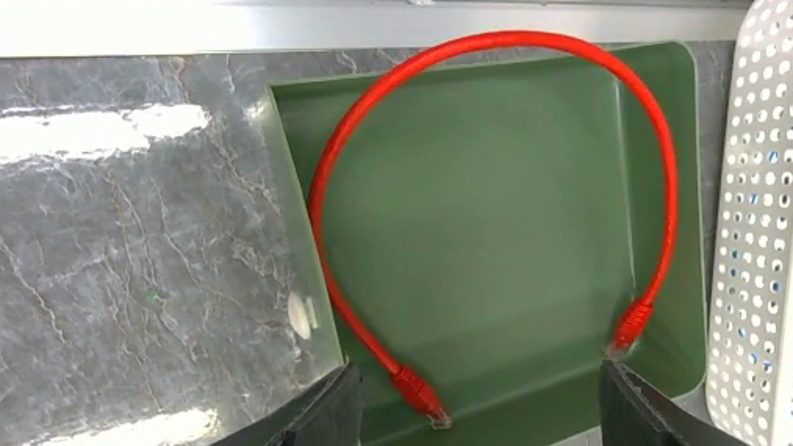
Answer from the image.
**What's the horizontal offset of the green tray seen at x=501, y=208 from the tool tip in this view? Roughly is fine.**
For the fingers to line up with the green tray seen at x=501, y=208, the hand should shift 1 cm right.

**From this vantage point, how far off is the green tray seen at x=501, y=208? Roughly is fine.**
The green tray seen at x=501, y=208 lies at roughly 33 cm from the camera.

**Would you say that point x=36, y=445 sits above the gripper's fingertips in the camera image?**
No.

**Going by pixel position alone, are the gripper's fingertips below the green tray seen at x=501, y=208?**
Yes.

